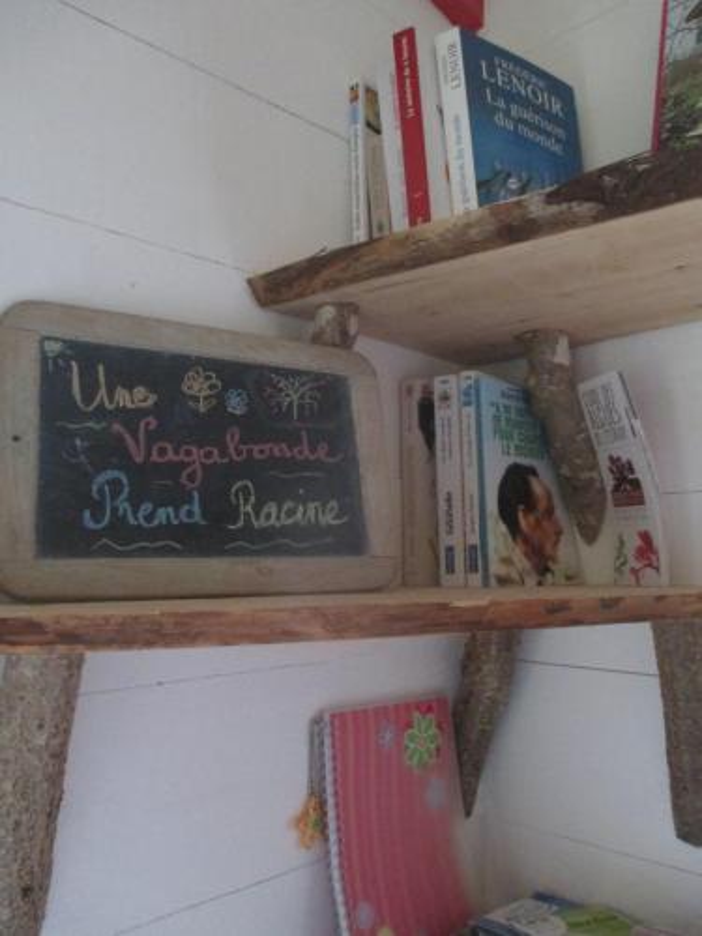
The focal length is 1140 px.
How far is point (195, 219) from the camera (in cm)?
92.1
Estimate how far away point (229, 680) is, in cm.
91.2
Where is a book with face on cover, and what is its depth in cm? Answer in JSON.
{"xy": [515, 491], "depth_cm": 101.0}
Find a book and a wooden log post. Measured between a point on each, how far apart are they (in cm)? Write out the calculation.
Book: at (626, 482), depth ≈ 99.1 cm
Wooden log post: at (566, 429), depth ≈ 101.0 cm
Gap across the image ≈ 6.7 cm
Depth gap = 101.0 - 99.1 = 1.9 cm
Total distance = √(gap across the image² + depth gap²) = √(6.7² + 1.9²) = 7.0 cm
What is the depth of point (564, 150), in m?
1.02
